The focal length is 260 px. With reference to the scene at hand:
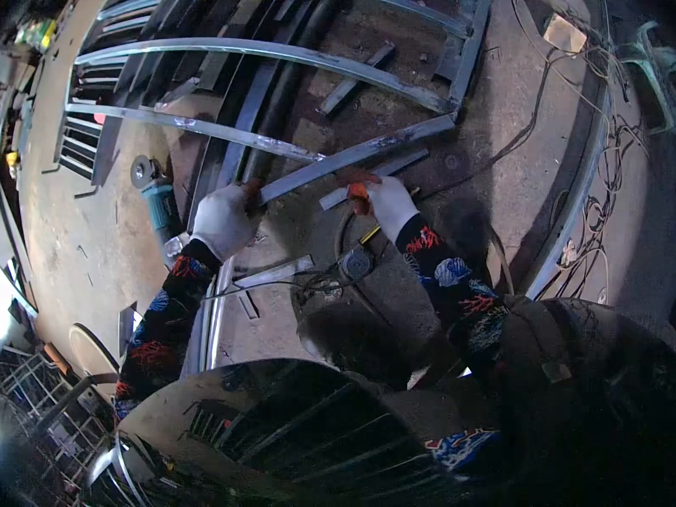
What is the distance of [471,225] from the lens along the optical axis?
17.48 inches

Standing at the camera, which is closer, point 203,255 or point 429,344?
point 203,255

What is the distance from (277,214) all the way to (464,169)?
410mm

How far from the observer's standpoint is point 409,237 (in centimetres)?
39.3

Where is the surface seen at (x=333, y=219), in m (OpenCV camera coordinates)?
(-0.010, -0.070, 0.534)

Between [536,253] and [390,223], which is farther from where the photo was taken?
[536,253]

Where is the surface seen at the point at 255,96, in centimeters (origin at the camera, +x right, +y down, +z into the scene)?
(-17.0, -32.8, 45.1)

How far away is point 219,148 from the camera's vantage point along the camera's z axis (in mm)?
500

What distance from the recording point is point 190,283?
32.0 centimetres

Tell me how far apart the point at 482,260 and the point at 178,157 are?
2.335 ft

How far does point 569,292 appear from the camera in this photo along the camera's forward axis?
1.661 feet

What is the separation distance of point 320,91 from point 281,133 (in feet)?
0.40

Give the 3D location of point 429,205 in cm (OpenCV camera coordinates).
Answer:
(18.2, -9.5, 48.7)

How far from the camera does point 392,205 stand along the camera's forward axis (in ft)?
1.24

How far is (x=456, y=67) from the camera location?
0.36 m

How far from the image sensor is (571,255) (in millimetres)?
491

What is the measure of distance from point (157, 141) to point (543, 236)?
1.01m

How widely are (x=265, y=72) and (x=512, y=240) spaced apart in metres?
0.67

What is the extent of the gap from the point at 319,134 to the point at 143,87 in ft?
1.60

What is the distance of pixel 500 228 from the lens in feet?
1.67

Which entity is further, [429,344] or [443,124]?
[429,344]
